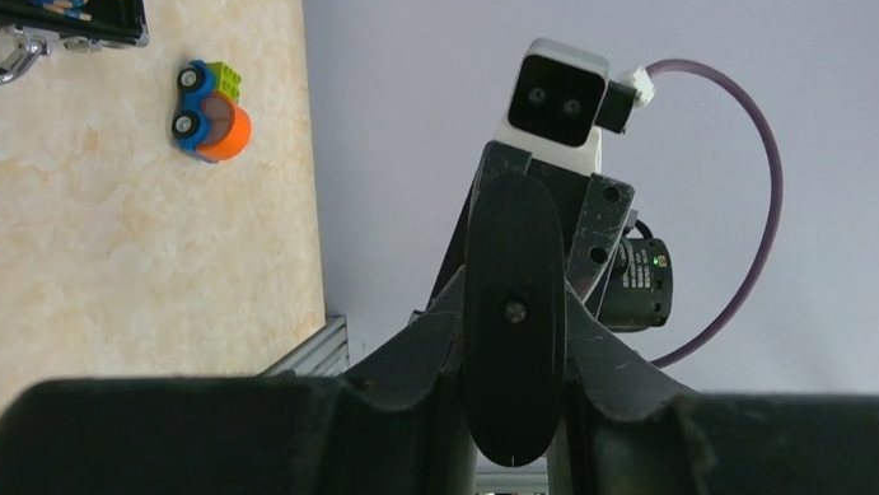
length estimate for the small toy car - 10.2 centimetres
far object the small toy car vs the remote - the small toy car
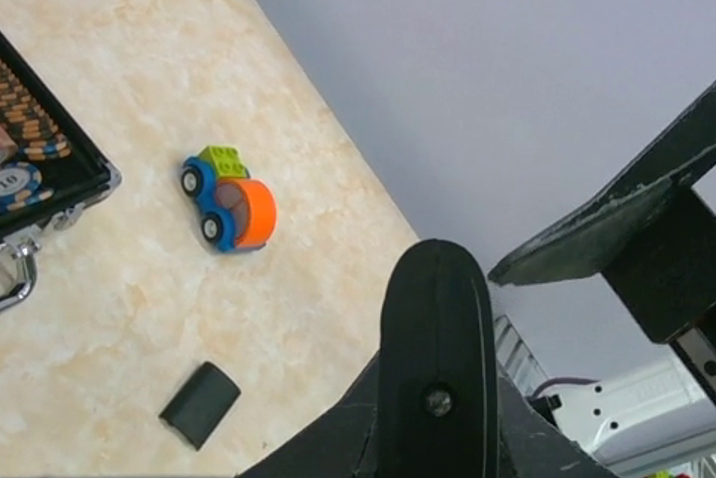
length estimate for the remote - 5.8 centimetres
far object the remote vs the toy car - the toy car
